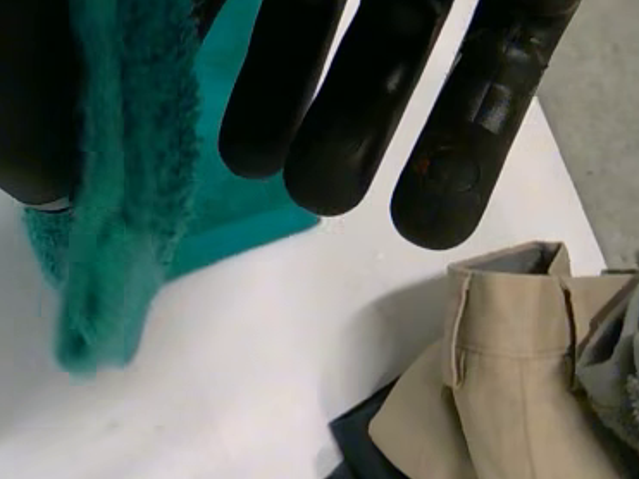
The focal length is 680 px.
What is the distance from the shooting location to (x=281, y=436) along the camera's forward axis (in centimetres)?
36.1

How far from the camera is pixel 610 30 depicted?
690 millimetres

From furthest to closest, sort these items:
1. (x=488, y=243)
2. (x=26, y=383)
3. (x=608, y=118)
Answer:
(x=608, y=118) → (x=488, y=243) → (x=26, y=383)

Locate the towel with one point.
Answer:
(121, 116)

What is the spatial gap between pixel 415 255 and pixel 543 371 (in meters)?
0.19

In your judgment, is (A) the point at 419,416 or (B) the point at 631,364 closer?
(B) the point at 631,364

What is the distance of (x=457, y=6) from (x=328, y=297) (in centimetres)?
37.8

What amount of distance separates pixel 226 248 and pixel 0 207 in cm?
12.5

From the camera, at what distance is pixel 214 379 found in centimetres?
34.1

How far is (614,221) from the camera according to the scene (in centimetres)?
73.9

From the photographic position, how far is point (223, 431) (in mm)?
336

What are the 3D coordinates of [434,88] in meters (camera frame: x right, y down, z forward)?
(0.094, -0.125, 0.579)

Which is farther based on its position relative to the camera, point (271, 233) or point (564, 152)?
point (564, 152)

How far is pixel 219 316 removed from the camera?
1.157ft

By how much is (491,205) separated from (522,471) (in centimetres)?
32.1

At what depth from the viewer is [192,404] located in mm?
327

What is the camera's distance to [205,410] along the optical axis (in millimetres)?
332

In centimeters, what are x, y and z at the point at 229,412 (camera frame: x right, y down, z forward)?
(-4.6, 8.8, 34.2)
